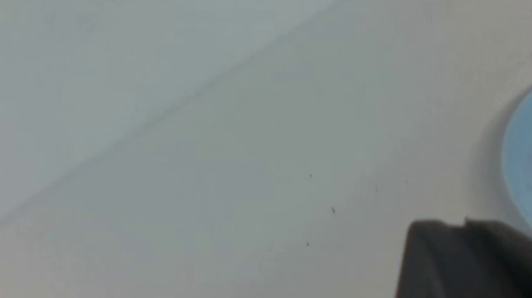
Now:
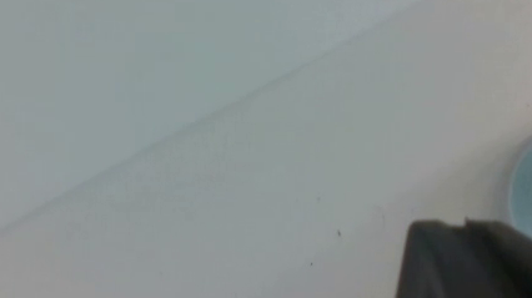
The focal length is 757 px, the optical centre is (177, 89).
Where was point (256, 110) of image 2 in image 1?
[241, 87]
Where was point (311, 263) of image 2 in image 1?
[306, 244]
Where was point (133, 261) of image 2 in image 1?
[126, 252]
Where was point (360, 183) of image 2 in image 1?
[350, 158]
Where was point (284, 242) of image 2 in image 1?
[277, 224]
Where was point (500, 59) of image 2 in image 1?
[485, 19]
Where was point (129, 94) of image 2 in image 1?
[110, 82]
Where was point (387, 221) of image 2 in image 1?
[380, 196]
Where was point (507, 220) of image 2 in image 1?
[501, 187]
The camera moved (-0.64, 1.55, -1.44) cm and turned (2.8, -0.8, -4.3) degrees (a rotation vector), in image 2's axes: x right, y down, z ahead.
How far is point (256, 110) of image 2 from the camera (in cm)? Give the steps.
In image 1: (241, 87)
Lens distortion: small
Corrected for the turn = (241, 87) rotated by (-2.8, 0.8, 4.3) degrees = (250, 129)
Shift in y = 129 − 110 = 19 px
Pixels from centre = 129 − 89 = 40 px
Depth = (focal length × move down − pixels from centre × move ahead) / shift = (757 × 1.55 − 40 × (-1.44)) / 19 = (1173.35 − (-57.6)) / 19 = 1230.95 / 19 = 64.8 cm
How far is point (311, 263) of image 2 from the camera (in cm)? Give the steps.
In image 1: (306, 244)
Lens distortion: small
Corrected for the turn = (306, 244) rotated by (-2.8, 0.8, 4.3) degrees = (305, 293)
Shift in y = 293 − 263 = 30 px
Pixels from centre = 293 − 89 = 204 px
Depth = (focal length × move down − pixels from centre × move ahead) / shift = (757 × 1.55 − 204 × (-1.44)) / 30 = (1173.35 − (-293.76)) / 30 = 1467.11 / 30 = 48.9 cm
